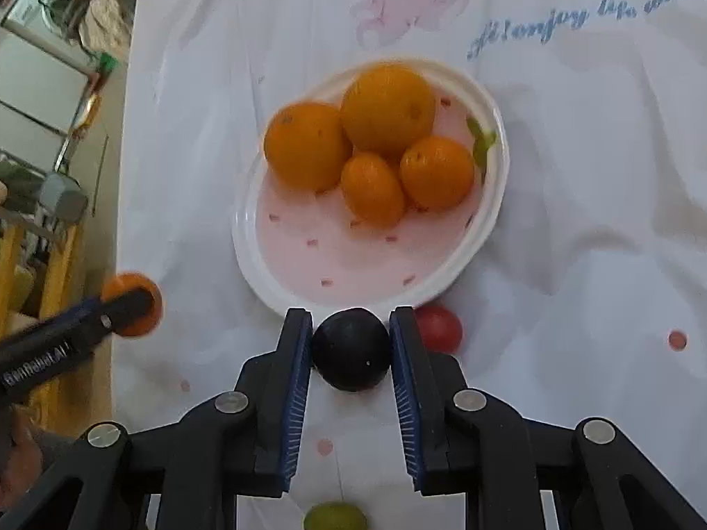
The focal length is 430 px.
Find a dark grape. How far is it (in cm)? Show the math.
Pixel: (350, 349)
Opposite edges: (323, 321), (381, 379)
Span in the image = sqrt((381 - 323)**2 + (379 - 321)**2) = 82 px
Real span ~ 2.3 cm
Distance from the camera = focal length * real span / span in the image = 430 * 2.3 / 82 = 12.1 cm
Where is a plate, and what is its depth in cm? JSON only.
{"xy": [292, 278], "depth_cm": 28.1}
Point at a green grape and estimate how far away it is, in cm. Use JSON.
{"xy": [335, 526], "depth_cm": 17.7}
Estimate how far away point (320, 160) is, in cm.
27.9
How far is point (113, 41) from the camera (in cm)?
77.2
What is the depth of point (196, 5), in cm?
46.7
